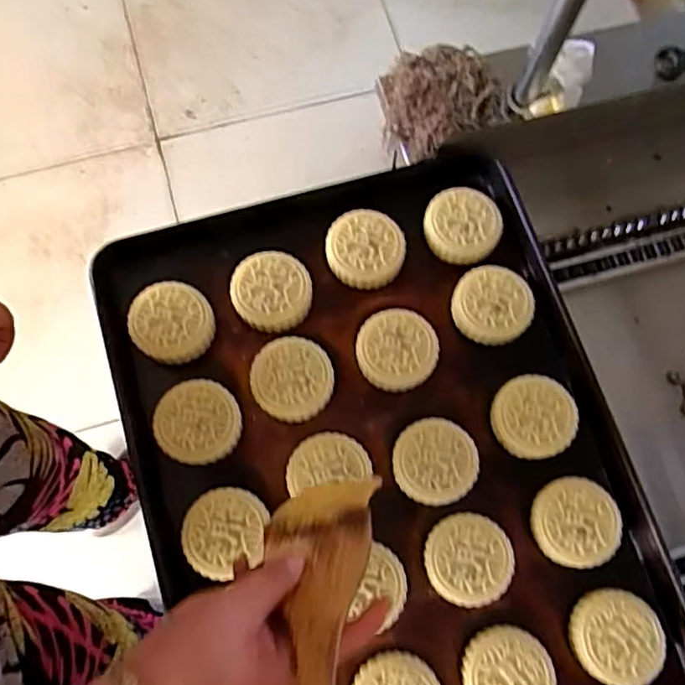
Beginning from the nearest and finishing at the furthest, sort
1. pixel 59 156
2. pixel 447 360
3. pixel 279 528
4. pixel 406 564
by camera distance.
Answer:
pixel 279 528 < pixel 406 564 < pixel 447 360 < pixel 59 156

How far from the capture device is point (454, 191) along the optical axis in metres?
0.577

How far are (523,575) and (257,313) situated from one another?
0.320 meters

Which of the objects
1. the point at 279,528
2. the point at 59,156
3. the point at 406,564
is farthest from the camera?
the point at 59,156

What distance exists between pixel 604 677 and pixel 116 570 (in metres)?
0.923

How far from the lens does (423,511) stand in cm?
50.9

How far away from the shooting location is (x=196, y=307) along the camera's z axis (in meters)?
0.538

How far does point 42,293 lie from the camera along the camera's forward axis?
51.77 inches

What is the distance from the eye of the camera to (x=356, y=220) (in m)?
0.566

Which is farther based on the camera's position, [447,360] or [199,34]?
[199,34]

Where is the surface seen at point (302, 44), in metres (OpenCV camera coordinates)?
(-0.092, -0.693, 1.461)

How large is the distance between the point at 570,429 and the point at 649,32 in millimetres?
475

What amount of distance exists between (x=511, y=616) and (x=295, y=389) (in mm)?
261

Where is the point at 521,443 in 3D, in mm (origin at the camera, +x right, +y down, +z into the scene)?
(155, 88, 512)

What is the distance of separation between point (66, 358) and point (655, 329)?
111.0 centimetres

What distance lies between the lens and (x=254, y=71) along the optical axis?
144.8 cm

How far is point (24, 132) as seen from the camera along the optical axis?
1.416 m

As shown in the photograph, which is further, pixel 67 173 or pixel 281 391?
pixel 67 173

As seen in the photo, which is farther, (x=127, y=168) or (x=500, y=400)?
(x=127, y=168)

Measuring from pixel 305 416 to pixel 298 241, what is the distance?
0.163 meters

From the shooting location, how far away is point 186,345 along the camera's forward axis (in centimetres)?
53.2

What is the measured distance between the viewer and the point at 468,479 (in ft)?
1.640

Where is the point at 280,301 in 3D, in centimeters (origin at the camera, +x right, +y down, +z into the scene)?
(-5.4, -3.5, 54.2)
